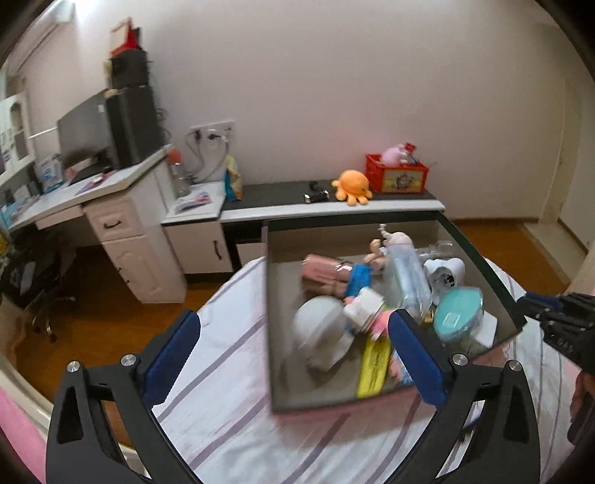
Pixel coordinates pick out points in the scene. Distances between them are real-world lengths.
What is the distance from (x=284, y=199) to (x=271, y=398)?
1.042 m

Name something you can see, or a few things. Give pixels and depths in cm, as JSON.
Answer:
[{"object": "tray", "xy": [269, 316], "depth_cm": 20.3}]

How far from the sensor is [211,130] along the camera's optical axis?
1065 millimetres

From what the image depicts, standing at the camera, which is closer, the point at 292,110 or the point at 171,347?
the point at 171,347

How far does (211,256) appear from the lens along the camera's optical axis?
1115mm

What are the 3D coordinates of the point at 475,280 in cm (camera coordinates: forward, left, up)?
(23.2, -24.7, -4.7)

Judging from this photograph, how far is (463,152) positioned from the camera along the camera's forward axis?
3.978 feet

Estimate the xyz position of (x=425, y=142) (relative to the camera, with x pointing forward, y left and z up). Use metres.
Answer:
(1.181, -0.860, 0.659)

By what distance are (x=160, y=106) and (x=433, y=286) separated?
4.588 feet

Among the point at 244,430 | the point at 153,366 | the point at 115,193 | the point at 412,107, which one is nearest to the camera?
the point at 153,366

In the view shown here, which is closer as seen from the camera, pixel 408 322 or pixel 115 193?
pixel 408 322

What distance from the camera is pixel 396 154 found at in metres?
1.073

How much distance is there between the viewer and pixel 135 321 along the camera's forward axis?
1014 millimetres

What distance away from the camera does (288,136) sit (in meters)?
1.138

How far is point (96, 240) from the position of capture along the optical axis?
4.763 feet

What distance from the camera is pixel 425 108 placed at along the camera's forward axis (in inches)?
40.97

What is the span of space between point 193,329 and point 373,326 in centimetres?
16.1

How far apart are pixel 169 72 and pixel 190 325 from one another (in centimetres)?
134.6
